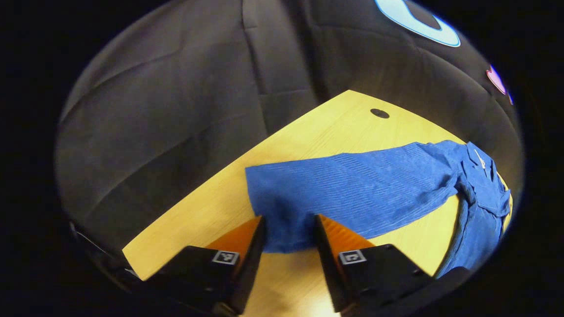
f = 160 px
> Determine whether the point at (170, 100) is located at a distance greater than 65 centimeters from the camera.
no
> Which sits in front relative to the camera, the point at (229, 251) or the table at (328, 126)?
the point at (229, 251)
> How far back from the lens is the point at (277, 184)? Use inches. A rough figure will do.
7 inches
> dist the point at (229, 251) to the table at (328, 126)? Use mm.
253 millimeters
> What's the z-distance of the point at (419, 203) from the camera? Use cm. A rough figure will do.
13 centimeters
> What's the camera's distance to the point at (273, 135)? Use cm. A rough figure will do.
24 centimeters
